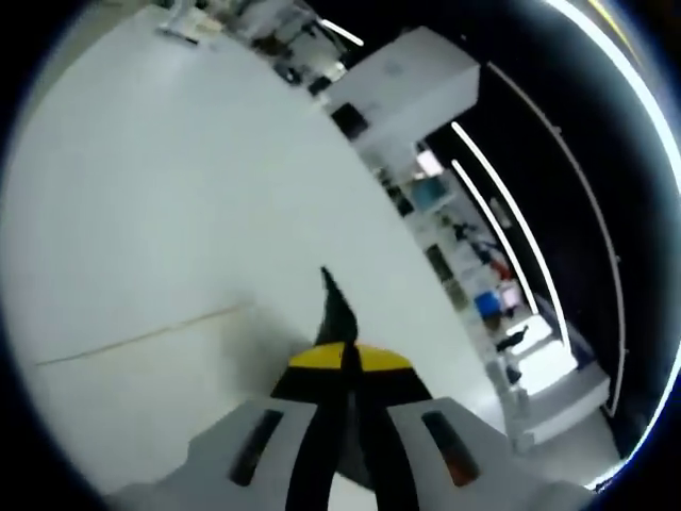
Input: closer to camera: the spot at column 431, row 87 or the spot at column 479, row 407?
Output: the spot at column 479, row 407
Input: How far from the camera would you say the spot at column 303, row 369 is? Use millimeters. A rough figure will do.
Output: about 85 mm
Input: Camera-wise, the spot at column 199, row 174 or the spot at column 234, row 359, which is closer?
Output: the spot at column 234, row 359
